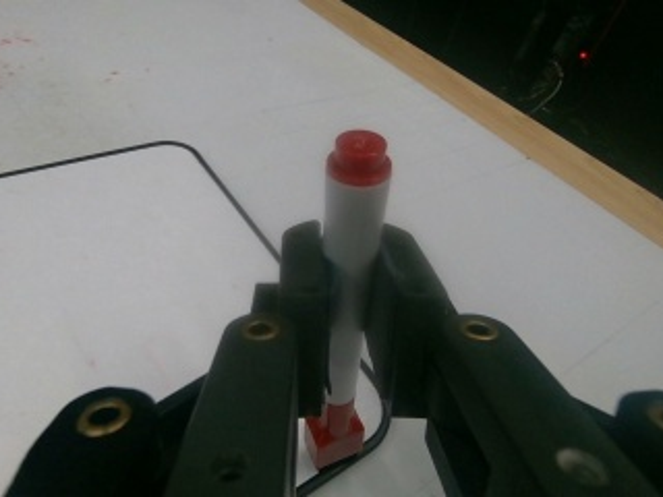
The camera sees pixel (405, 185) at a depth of 28.1 centimetres.
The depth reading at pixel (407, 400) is 8.1 centimetres.
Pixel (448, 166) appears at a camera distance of 30.6 centimetres.
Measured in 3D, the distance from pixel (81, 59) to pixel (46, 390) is 26.9 centimetres.
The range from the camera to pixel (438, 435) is 7.3 centimetres.
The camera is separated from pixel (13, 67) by 29.8 centimetres.
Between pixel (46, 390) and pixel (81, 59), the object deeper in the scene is pixel (81, 59).
